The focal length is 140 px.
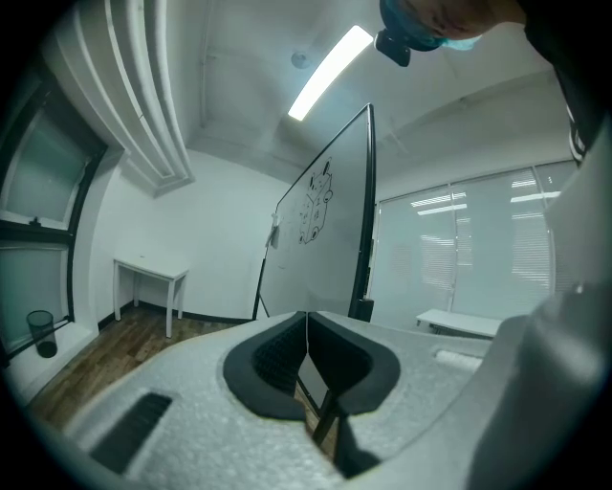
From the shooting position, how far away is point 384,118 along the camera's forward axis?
65.38 inches

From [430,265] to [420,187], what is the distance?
113.2 cm

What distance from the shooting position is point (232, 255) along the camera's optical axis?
2036 mm

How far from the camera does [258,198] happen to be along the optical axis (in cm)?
225.5

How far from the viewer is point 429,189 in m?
1.56

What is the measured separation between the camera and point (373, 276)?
6.731ft

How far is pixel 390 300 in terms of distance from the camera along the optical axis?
67.91 inches

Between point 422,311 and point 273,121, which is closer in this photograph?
point 422,311

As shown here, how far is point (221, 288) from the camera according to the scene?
1933 millimetres

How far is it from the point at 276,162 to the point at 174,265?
8.041ft

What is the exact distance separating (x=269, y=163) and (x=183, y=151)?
1561mm

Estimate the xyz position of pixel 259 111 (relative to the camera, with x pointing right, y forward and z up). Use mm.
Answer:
(-771, 1863, 2203)

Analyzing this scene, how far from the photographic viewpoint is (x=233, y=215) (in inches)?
81.18

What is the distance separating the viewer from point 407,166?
1887 mm

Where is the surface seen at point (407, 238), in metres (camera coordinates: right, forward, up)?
(1.398, 1.741, 0.056)

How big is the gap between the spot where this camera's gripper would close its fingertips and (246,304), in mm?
2387

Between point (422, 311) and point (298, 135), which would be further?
point (298, 135)

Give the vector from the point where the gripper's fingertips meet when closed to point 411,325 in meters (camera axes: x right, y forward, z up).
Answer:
(1.293, 1.287, -0.968)

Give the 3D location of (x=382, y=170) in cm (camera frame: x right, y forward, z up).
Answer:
(141.3, 230.3, 132.0)

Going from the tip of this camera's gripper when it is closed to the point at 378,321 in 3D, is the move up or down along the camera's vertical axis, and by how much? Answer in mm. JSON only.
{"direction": "down", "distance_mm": 1058}

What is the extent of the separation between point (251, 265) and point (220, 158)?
1837 mm

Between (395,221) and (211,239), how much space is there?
107.49 inches

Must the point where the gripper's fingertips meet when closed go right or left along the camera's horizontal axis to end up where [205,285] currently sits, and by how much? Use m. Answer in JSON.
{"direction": "left", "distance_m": 1.480}

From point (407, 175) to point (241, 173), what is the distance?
2.68 m

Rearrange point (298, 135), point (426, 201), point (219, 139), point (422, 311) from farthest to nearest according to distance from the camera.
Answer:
point (298, 135) > point (219, 139) > point (426, 201) > point (422, 311)

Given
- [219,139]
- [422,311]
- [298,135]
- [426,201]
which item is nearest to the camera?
[422,311]

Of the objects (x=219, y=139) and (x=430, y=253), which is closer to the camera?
(x=430, y=253)
